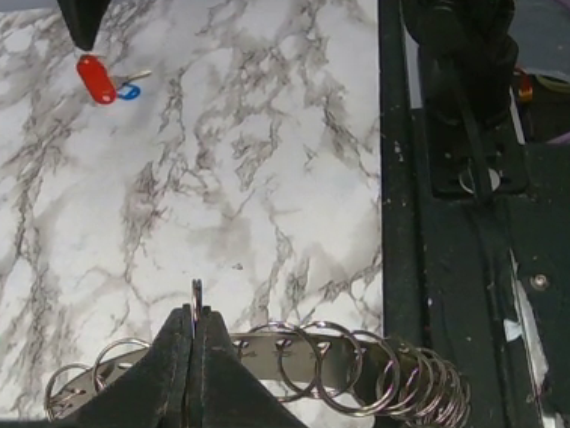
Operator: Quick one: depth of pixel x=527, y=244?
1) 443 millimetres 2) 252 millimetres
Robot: 1
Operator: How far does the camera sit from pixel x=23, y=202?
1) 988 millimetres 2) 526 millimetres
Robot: 2
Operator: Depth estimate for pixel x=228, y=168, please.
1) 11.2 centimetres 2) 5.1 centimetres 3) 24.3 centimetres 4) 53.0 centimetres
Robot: 4
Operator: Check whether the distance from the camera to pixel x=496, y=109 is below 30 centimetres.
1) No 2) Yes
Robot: 1
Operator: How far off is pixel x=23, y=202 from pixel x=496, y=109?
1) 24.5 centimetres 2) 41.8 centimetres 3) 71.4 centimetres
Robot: 2
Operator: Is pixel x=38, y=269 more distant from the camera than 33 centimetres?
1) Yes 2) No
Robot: 1
